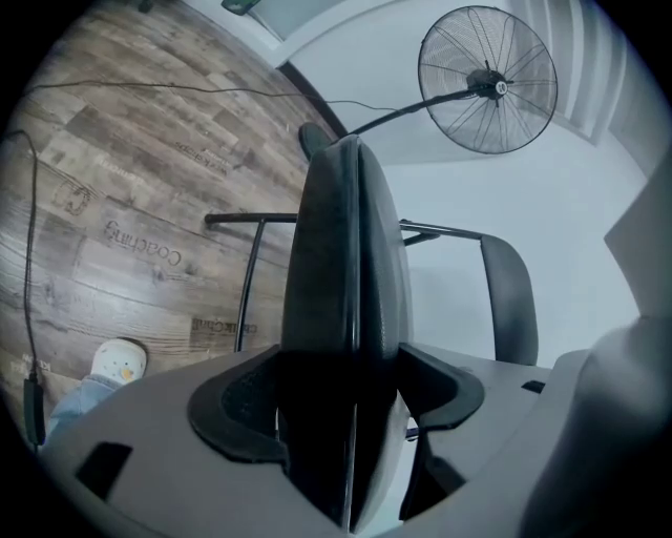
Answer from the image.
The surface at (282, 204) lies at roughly 603 mm from the camera.
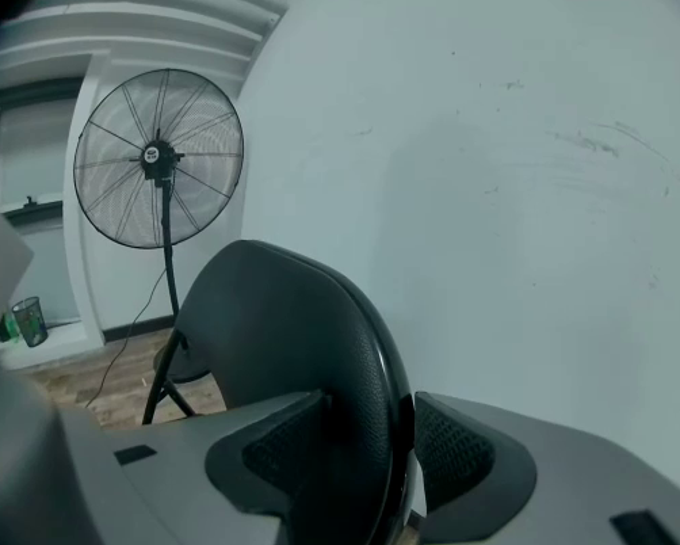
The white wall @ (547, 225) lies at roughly 179 mm from the camera.
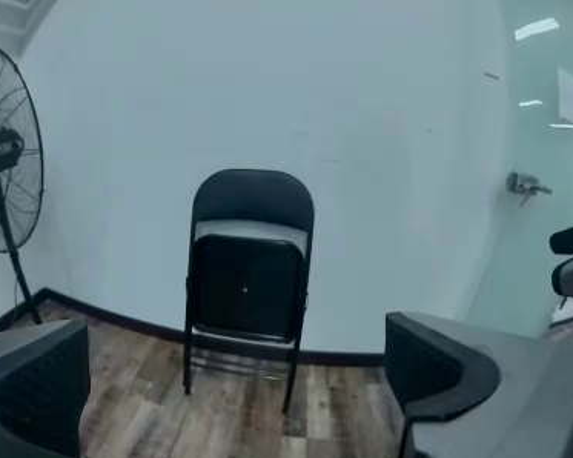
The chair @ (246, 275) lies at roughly 840 mm from the camera.
